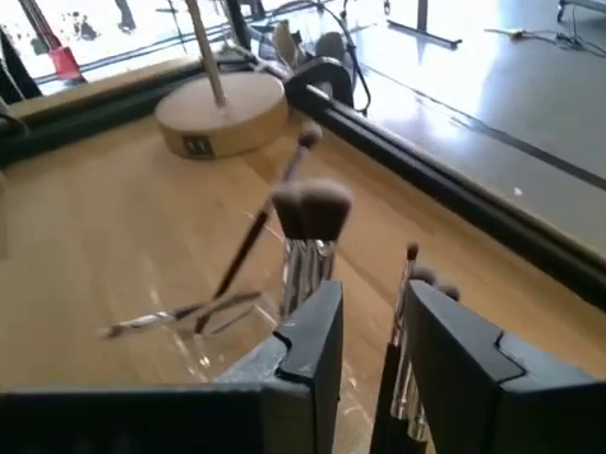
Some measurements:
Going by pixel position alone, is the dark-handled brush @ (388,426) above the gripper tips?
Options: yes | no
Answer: no
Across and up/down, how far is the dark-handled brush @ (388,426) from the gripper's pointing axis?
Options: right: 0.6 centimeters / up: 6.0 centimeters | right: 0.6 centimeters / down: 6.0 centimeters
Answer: right: 0.6 centimeters / down: 6.0 centimeters
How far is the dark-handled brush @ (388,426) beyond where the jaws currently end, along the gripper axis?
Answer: 1.5 centimeters.
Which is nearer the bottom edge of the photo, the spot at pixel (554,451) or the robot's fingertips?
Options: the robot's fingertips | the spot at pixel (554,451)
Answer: the spot at pixel (554,451)
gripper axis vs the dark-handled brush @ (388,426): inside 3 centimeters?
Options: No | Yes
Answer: No
